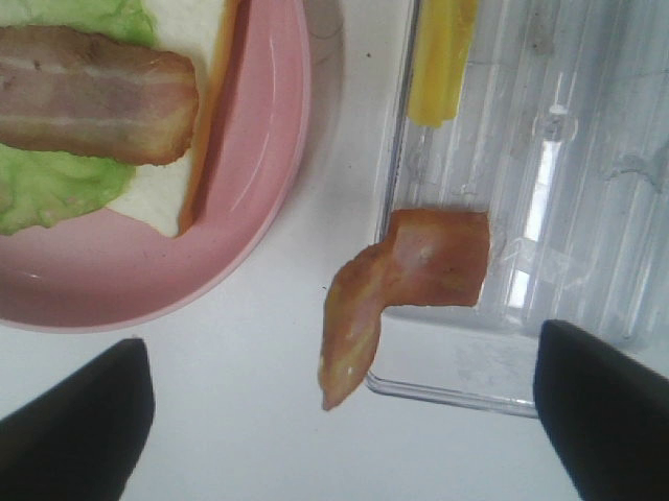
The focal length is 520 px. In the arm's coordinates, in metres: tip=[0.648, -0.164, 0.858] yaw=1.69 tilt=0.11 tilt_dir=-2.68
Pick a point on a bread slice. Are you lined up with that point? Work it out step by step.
Bread slice: pixel (193, 28)
Where the gripper would land: (337, 328)
Offset right in the picture ≈ -0.054 m
Offset up in the picture ≈ 0.083 m
Picture right, in the arm's axes = (cos(yaw), sin(yaw)) = (cos(1.69), sin(1.69)) = (-0.119, 0.993)
Picture up, in the arm's axes = (-sin(yaw), cos(yaw)) = (-0.993, -0.119)
Move = offset right · picture right + offset up · picture up = -0.054 · (-0.119, 0.993) + 0.083 · (-0.993, -0.119) = (-0.076, -0.063) m
Target = tip + move = (0.648, -0.164) + (-0.076, -0.063) = (0.572, -0.227) m
Length of the move = √((-0.076)² + (-0.063)²) = 0.099 m
Lined up (within 0.02 m)? 0.099 ≥ 0.02, so no
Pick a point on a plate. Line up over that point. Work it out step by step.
Plate: pixel (98, 271)
Where the gripper would land: (337, 328)
Offset right in the picture ≈ -0.102 m
Offset up in the picture ≈ -0.014 m (measured parallel to the ground, though from here the point appears above the landing spot)
Picture right, in the arm's axes = (cos(yaw), sin(yaw)) = (cos(1.69), sin(1.69)) = (-0.119, 0.993)
Picture up, in the arm's axes = (-sin(yaw), cos(yaw)) = (-0.993, -0.119)
Move = offset right · picture right + offset up · picture up = -0.102 · (-0.119, 0.993) + (-0.014) · (-0.993, -0.119) = (0.026, -0.100) m
Target = tip + move = (0.648, -0.164) + (0.026, -0.100) = (0.674, -0.264) m
Length of the move = √(0.026² + (-0.100)²) = 0.103 m
Lined up already (within 0.02 m)? 0.103 ≥ 0.02, so no
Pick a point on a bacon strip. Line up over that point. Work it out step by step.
Bacon strip: pixel (87, 94)
Where the gripper would land: (337, 328)
Offset right in the picture ≈ -0.090 m
Offset up in the picture ≈ 0.059 m
Picture right, in the arm's axes = (cos(yaw), sin(yaw)) = (cos(1.69), sin(1.69)) = (-0.119, 0.993)
Picture up, in the arm's axes = (-sin(yaw), cos(yaw)) = (-0.993, -0.119)
Move = offset right · picture right + offset up · picture up = -0.090 · (-0.119, 0.993) + 0.059 · (-0.993, -0.119) = (-0.048, -0.096) m
Target = tip + move = (0.648, -0.164) + (-0.048, -0.096) = (0.600, -0.260) m
Length of the move = √((-0.048)² + (-0.096)²) = 0.107 m
Lined up already (within 0.02 m)? 0.107 ≥ 0.02, so no
